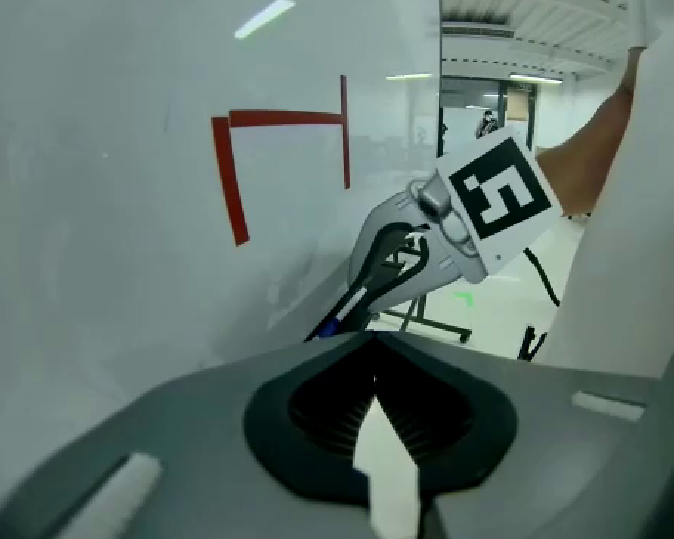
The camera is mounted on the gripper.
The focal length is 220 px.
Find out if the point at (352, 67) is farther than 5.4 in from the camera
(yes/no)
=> Yes.
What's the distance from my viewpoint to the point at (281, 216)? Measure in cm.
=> 17.3 cm.
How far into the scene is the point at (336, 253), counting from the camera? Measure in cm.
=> 25.9 cm.
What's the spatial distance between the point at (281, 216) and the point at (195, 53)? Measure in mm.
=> 122 mm.
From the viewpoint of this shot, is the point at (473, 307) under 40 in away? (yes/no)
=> No.
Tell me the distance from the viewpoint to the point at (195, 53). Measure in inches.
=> 3.0 in.
